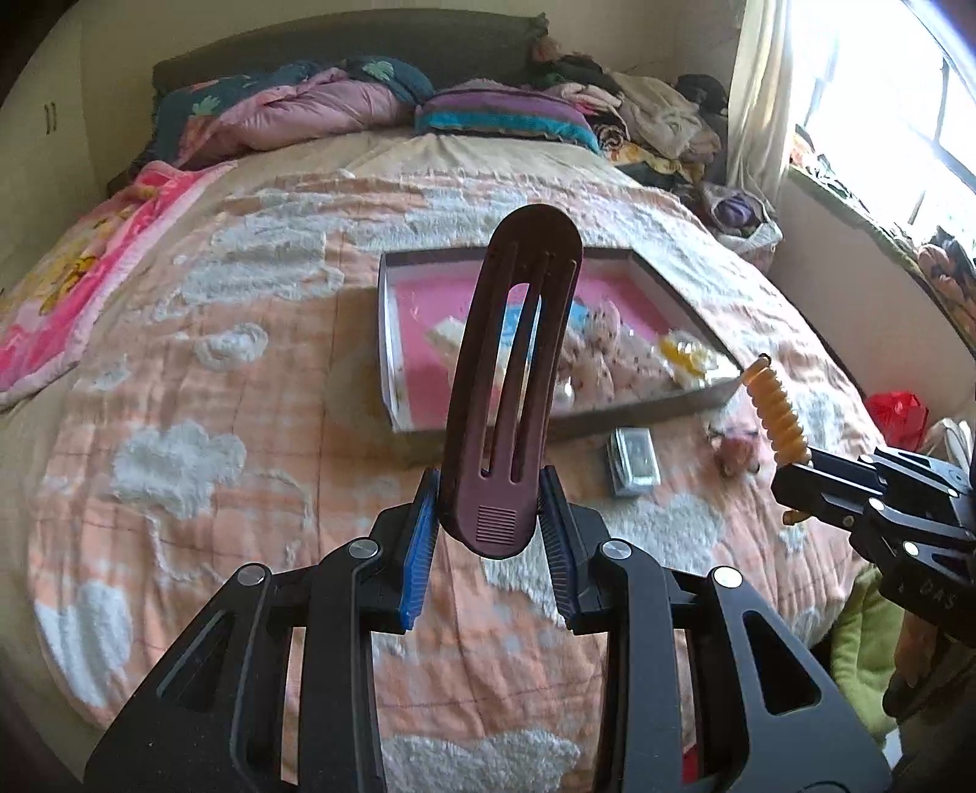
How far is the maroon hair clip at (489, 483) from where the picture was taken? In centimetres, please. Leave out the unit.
10.4
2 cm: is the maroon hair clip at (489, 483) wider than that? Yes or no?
Yes.
